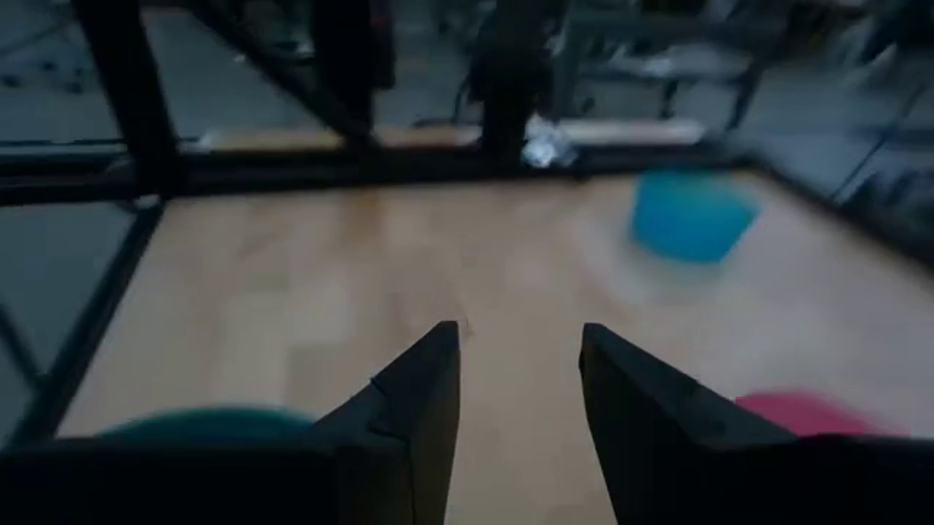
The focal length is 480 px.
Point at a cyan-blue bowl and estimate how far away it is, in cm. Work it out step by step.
Location: (692, 212)
Opposite edges: (634, 206), (747, 227)
Size in the image = √((747 - 634)² + (227 - 206)²) = 115 px
Physical size ≈ 10.8 cm
Distance = focal length × physical size / size in the image = 480 × 10.8 / 115 = 45.1 cm
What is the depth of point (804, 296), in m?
0.44
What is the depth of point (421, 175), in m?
0.56
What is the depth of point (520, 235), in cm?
49.2
